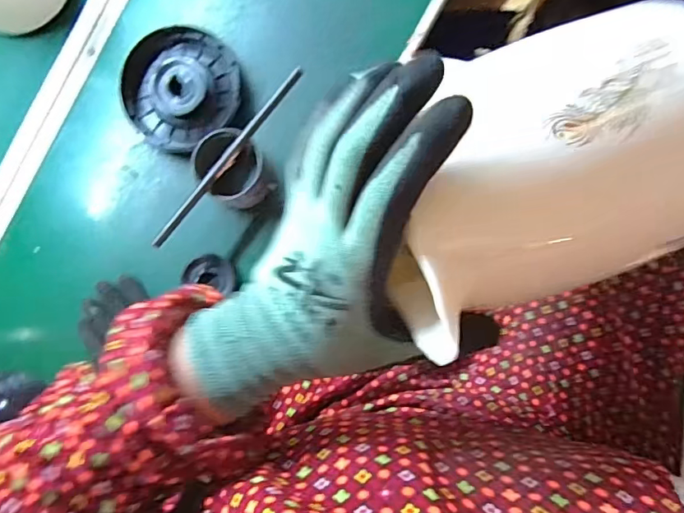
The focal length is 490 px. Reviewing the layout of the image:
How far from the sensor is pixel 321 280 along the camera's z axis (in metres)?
0.240

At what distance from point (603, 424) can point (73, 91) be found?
2.250 ft

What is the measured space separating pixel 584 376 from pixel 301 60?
0.451 meters

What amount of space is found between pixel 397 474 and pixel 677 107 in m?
0.221

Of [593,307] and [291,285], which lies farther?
[593,307]

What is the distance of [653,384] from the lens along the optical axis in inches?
16.43

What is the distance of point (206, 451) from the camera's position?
0.252 meters

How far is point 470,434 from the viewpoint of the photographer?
0.314 meters

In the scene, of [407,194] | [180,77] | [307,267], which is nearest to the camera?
[407,194]

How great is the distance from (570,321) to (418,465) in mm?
252

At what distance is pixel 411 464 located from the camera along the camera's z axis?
0.862ft

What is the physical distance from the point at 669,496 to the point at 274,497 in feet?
0.687

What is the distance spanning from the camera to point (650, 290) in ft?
1.395

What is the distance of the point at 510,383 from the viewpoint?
46.7cm

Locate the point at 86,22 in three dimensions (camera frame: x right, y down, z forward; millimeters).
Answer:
(-313, -285, 608)

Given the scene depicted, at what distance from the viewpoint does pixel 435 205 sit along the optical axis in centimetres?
22.3

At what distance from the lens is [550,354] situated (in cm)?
44.2

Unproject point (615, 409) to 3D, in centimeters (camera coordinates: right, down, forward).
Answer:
(23.5, 13.2, 42.8)

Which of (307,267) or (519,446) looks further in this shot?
(519,446)

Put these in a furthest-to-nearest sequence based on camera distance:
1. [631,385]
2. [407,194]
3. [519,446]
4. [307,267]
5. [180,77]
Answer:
[180,77] > [631,385] > [519,446] > [307,267] > [407,194]

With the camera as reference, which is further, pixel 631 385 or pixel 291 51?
pixel 291 51

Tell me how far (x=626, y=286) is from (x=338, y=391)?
26.2 cm

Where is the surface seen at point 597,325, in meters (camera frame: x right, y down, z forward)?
(0.220, 0.060, 0.434)
